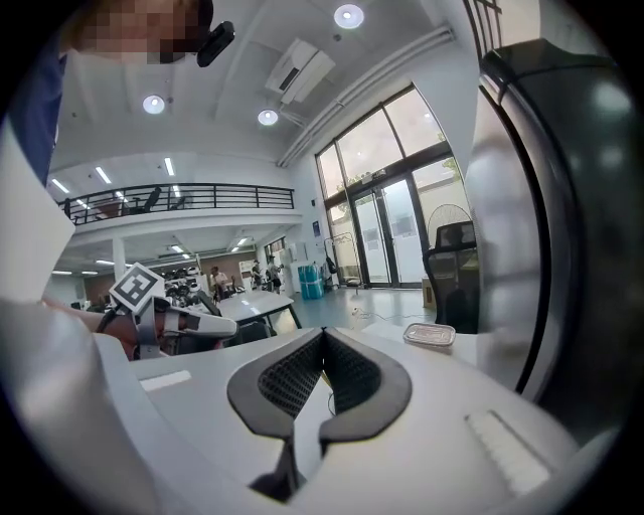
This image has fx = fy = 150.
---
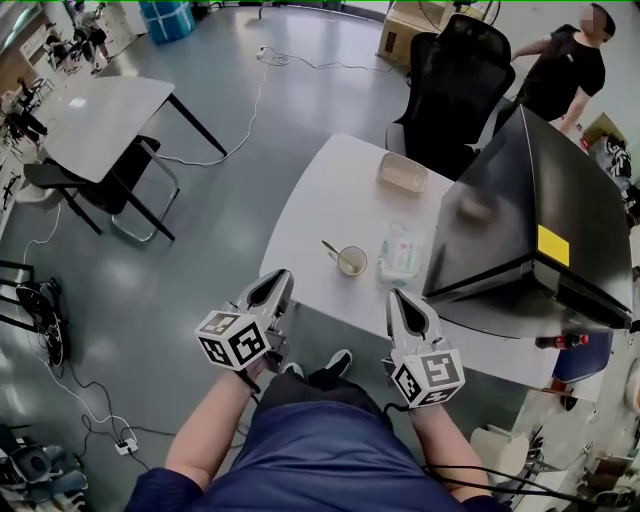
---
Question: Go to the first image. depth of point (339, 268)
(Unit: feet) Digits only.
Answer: 14.7

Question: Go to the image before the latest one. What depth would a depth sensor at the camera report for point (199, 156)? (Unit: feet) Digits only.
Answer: 11.2

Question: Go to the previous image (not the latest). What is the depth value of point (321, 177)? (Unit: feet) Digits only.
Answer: 15.0

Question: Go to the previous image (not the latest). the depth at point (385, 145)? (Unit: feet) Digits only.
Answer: 9.5

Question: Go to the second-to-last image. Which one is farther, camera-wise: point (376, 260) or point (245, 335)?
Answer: point (376, 260)

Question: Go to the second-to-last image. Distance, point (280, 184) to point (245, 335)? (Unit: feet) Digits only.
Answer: 16.4

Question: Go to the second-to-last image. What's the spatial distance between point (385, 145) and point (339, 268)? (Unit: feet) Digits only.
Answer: 11.3

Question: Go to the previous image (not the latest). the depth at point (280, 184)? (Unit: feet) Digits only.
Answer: 16.2

